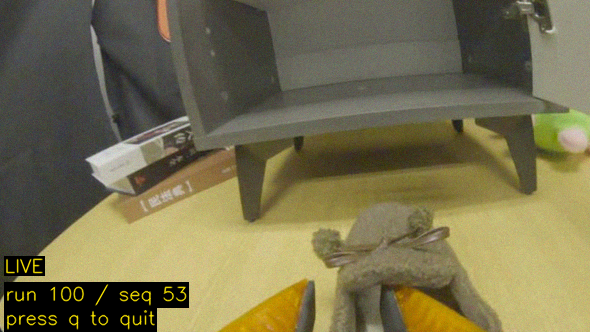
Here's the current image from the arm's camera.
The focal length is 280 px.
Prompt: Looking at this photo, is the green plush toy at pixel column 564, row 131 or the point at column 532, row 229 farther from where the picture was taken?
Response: the green plush toy at pixel column 564, row 131

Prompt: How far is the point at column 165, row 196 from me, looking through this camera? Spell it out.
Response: forty-five centimetres

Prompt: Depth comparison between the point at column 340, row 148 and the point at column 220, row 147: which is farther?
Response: the point at column 340, row 148

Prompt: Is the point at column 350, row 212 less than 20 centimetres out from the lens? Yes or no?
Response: no

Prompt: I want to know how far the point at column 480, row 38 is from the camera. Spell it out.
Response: thirty-two centimetres

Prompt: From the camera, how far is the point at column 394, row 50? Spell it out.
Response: forty-five centimetres

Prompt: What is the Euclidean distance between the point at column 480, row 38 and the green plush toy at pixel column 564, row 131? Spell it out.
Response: twenty-one centimetres

